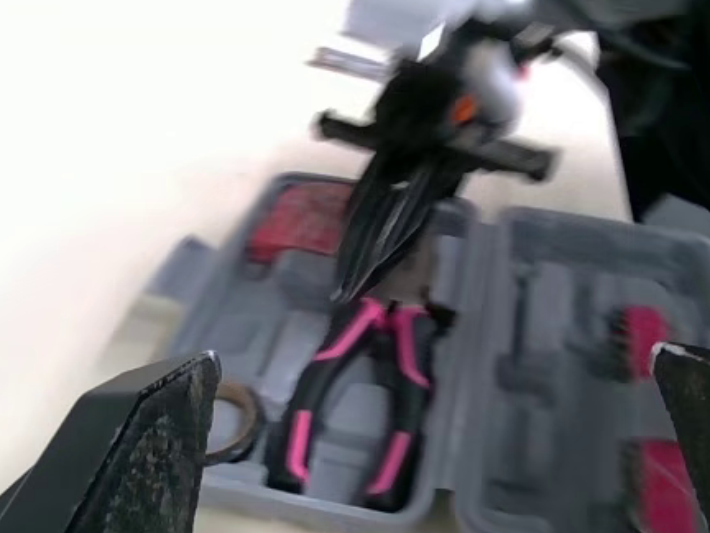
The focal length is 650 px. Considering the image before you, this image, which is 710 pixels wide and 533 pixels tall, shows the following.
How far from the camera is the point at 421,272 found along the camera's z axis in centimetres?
30.5

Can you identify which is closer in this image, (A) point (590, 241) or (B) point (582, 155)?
(A) point (590, 241)

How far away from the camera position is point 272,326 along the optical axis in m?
0.277

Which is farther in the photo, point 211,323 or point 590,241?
point 590,241

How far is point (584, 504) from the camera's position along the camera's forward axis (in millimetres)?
224

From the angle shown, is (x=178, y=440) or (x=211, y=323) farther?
(x=211, y=323)

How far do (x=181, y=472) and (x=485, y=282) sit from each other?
232 mm

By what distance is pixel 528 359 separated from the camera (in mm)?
270

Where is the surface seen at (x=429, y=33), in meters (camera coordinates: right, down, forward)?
(0.025, -0.077, 0.219)

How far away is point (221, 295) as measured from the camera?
28.9cm

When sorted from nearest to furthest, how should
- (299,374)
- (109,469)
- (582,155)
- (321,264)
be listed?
(109,469), (299,374), (321,264), (582,155)

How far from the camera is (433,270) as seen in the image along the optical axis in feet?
0.999

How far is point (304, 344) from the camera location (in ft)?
0.887

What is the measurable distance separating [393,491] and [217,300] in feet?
0.383

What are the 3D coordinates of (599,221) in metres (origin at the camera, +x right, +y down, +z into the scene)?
(0.127, -0.023, 0.336)

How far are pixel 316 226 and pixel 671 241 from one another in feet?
0.594

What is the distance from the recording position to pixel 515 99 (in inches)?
11.23

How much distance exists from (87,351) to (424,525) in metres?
0.159

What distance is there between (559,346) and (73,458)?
242mm

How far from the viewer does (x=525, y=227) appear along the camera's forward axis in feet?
1.110

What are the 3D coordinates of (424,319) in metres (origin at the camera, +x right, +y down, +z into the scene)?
(0.030, 0.023, 0.281)

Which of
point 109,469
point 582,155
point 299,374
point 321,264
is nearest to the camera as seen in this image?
point 109,469

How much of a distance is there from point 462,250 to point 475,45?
93mm
